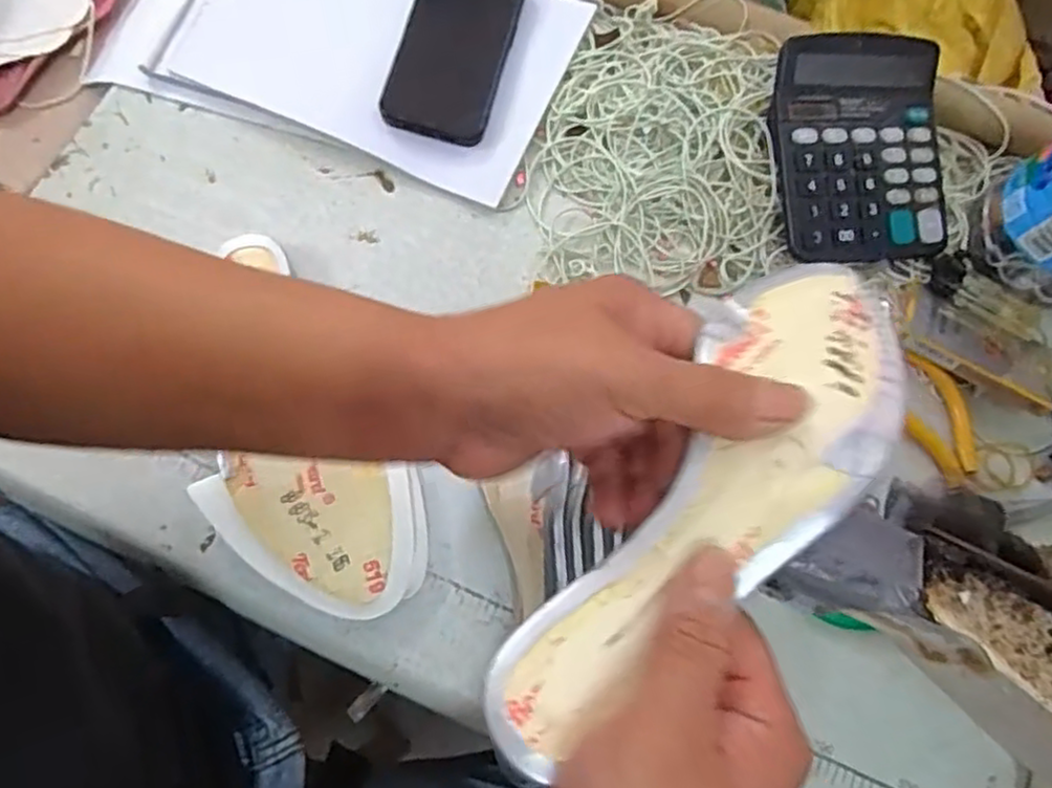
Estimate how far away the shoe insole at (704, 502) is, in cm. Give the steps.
Edges: (833, 265), (547, 785)
True span ~ 22.1 cm
Span in the image = sqrt((833 - 547)**2 + (785 - 265)**2) = 593 px
Focal length ~ 710 px
Distance from the camera = focal length * true span / span in the image = 710 * 22.1 / 593 = 26.5 cm
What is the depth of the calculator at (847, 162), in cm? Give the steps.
Edges: (857, 32), (857, 262)
True span ~ 15.3 cm
Span in the image = 262 - 32 = 230 px
Distance from the camera = focal length * true span / span in the image = 710 * 15.3 / 230 = 47.2 cm
